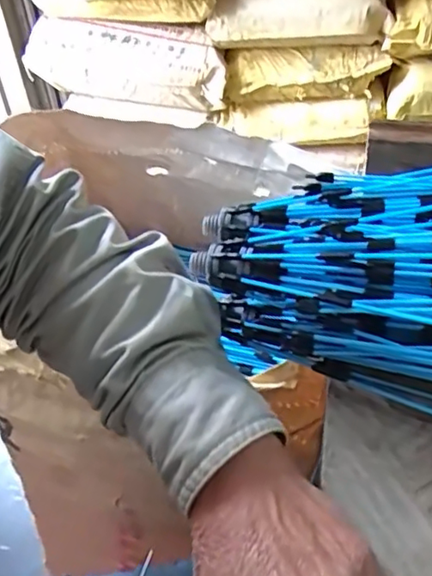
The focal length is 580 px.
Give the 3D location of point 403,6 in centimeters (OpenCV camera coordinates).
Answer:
(40.4, -60.9, 114.5)

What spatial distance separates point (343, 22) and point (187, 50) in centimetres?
35.1

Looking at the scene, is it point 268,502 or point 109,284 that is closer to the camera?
point 268,502

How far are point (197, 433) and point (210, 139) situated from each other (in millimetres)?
449

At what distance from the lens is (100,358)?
1.045 feet

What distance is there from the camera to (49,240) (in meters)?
0.334

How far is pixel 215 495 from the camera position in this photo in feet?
0.938

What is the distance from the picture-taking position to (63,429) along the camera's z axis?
61.9 centimetres

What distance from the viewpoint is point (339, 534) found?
0.274 meters

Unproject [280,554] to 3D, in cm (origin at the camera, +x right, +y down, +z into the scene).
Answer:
(2.9, 11.0, 26.3)

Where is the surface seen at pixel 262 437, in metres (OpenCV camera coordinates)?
(0.024, 0.071, 0.299)

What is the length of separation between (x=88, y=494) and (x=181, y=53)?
3.014 feet

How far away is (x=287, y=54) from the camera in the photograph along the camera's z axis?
4.105ft

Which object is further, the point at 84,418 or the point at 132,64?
the point at 132,64

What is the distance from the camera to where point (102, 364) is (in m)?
0.319

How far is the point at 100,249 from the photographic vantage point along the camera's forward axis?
0.337 meters

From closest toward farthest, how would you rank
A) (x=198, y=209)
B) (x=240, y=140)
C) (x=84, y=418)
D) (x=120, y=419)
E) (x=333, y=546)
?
(x=333, y=546) → (x=120, y=419) → (x=84, y=418) → (x=240, y=140) → (x=198, y=209)

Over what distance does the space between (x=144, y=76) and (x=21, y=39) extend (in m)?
0.285

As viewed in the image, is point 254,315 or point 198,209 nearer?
point 254,315

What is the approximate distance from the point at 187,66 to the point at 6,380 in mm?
895

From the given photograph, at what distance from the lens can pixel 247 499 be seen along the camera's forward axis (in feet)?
0.921

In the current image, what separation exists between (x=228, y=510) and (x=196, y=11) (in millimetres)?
1125

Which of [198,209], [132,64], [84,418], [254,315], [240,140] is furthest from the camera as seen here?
[132,64]
